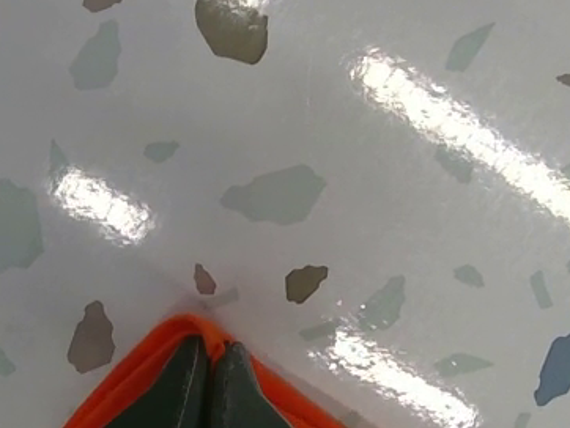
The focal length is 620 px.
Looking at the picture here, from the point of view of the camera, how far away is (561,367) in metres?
0.165

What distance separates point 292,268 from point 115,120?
0.056 metres

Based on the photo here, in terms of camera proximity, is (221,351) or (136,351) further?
(136,351)

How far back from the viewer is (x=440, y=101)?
0.149 m

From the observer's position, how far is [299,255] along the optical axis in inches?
6.10

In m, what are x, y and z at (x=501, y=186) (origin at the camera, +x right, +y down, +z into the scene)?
(0.053, -0.007, 0.154)

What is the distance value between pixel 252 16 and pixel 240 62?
0.034ft

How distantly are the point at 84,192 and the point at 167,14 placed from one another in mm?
47

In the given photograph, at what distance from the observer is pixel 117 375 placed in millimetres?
158

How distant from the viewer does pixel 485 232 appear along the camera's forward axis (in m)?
0.156

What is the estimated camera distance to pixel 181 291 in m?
0.156

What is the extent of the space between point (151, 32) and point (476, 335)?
111 millimetres

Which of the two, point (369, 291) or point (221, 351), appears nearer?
point (221, 351)

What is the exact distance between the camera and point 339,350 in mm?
161

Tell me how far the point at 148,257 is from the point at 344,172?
5.3 centimetres

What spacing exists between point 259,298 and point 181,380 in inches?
1.95

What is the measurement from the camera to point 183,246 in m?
0.153

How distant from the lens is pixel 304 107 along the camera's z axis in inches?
5.80

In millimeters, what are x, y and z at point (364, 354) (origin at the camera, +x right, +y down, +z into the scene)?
(21, 37, 162)

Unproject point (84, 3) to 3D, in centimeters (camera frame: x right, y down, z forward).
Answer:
(-4.6, -4.8, 13.9)

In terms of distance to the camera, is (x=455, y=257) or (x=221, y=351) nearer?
(x=221, y=351)
